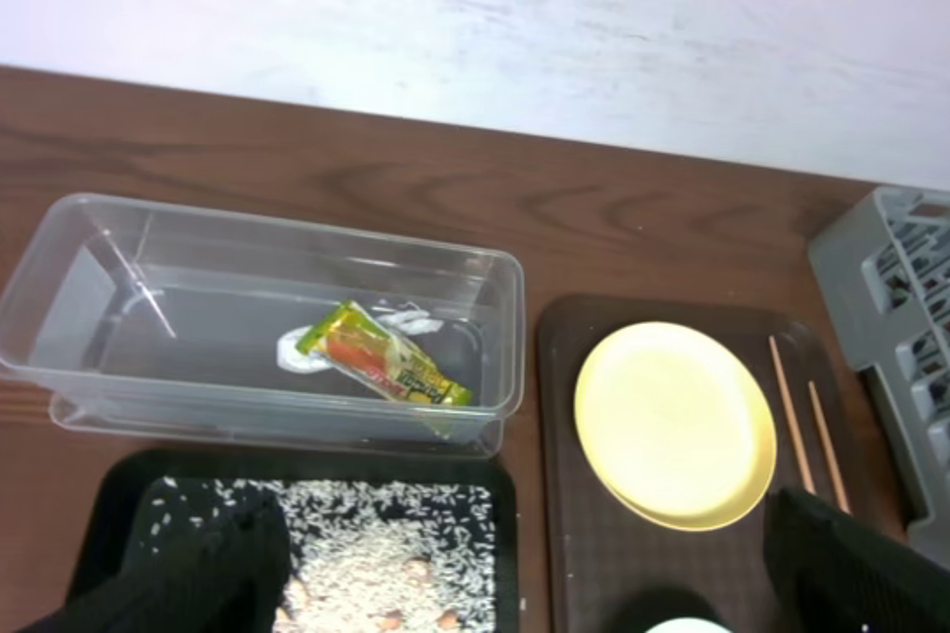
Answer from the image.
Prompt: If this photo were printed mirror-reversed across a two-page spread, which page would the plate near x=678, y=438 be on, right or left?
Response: Left.

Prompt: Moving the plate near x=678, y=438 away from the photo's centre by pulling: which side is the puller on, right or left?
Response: Right.

